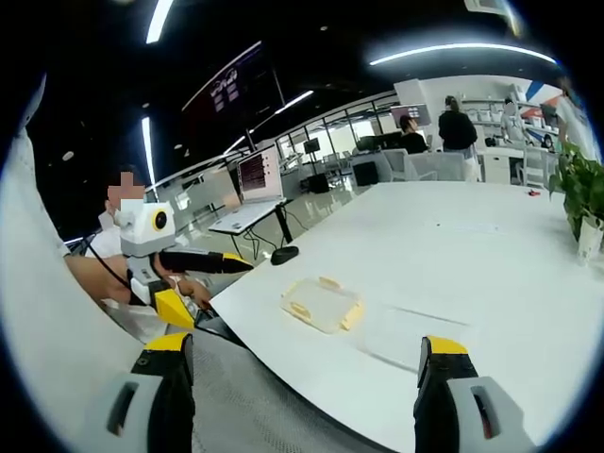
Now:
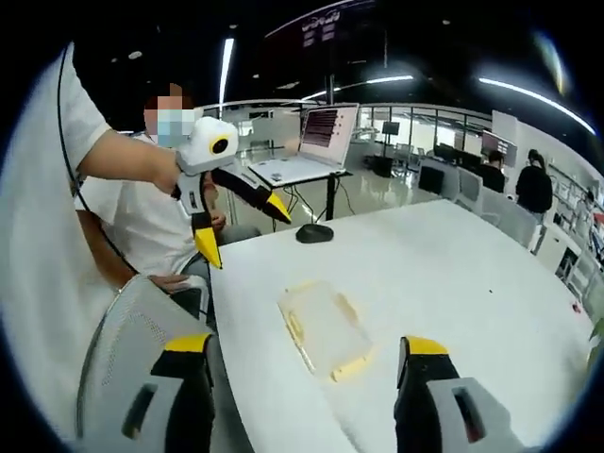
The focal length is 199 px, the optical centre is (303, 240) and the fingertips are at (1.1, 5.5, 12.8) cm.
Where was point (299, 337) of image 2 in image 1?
[307, 315]
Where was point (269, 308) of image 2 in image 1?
[276, 312]
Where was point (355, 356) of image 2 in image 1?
[350, 306]
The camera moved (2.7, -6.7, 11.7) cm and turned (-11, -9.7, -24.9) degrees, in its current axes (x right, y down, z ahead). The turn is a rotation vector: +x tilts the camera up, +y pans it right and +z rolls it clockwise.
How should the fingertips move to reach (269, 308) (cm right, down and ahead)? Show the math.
Same point in image 1: (276, 312)
Lens distortion: small
With the camera's turn undone = (276, 312) rotated by (11, 9.7, 24.9) degrees = (291, 262)
Parallax in y = 262 - 308 = -46 px
Pixels from centre = 262 - 240 = 22 px
Depth = (focal length * move down - pixels from centre * move ahead) / parallax = (199 * (-6.7) - 22 * 11.7) / (-46) = (-1333.3 - 257.4) / (-46) = -1590.7 / (-46) = 34.6 cm
Right of the camera: about -6.2 cm
Down from the camera: about 12.4 cm
From the fingertips = (right, down, depth) - fingertips = (-6.2, 12.4, 34.6) - (1.1, 5.5, 12.8) = (-7.3, 6.9, 21.8) cm
Would the fingertips close on that exact spot? no
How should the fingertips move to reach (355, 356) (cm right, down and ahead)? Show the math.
Same point in image 1: (350, 306)
Lens distortion: too large to triangulate
Depth by eye: about 25.5 cm
Right of the camera: about 7.9 cm
Down from the camera: about 17.5 cm
From the fingertips = (right, down, depth) - fingertips = (7.9, 17.5, 25.5) - (1.1, 5.5, 12.8) = (6.8, 12.0, 12.7) cm
Would the fingertips close on that exact spot? no
